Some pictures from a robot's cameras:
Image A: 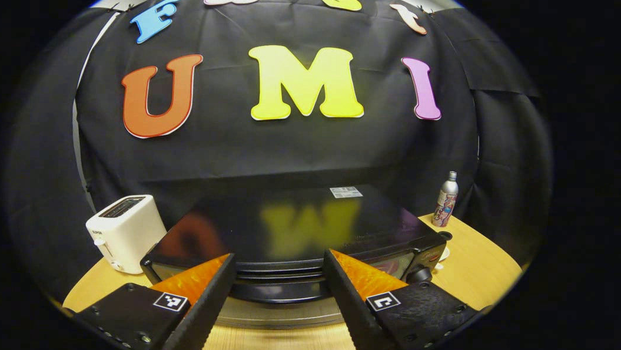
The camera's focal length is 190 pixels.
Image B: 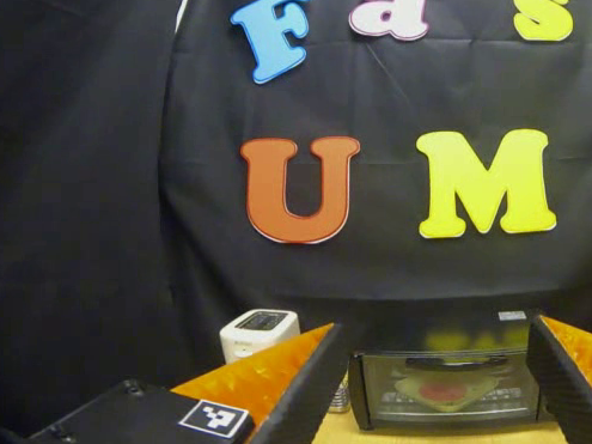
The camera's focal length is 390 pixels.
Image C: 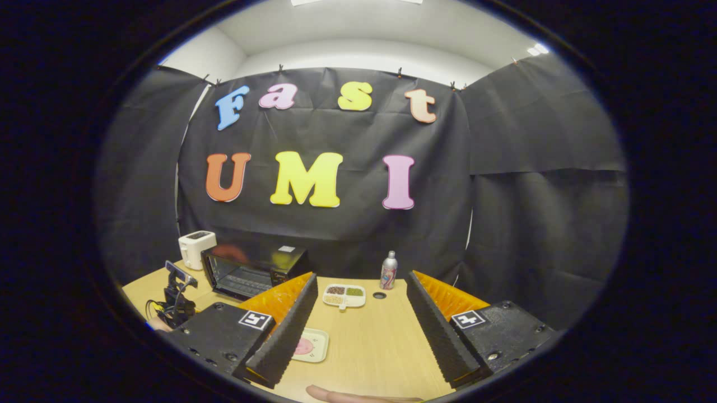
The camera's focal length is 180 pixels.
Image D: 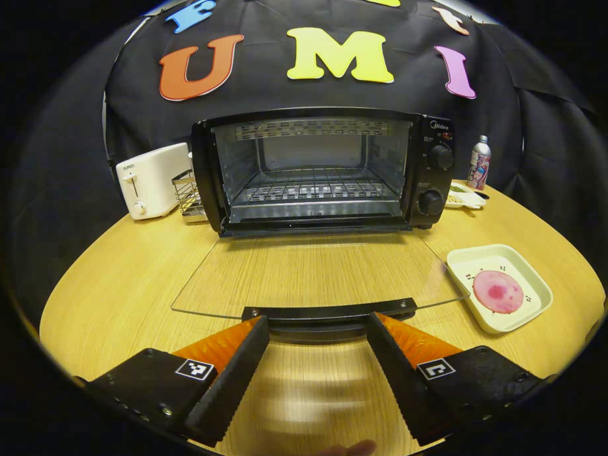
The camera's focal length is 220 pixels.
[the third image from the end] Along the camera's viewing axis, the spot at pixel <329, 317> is 91.9 cm out.
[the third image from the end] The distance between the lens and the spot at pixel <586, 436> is 6.3 cm.
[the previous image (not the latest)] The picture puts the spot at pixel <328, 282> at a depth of 74.8 cm.
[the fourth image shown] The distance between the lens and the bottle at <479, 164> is 37.3 cm.
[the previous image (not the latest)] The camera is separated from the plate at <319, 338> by 36.0 cm.
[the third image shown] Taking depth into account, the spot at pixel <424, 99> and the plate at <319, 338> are 140.0 cm apart.
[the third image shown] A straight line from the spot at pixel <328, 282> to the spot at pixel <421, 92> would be 134.1 cm long.
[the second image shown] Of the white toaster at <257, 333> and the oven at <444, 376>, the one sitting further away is the white toaster.
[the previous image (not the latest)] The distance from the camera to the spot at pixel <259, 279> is 57.2 cm.
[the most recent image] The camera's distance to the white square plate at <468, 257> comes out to 20.3 cm.
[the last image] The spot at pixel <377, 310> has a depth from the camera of 14.3 cm.
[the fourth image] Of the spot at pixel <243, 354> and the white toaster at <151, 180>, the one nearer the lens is the spot at pixel <243, 354>.
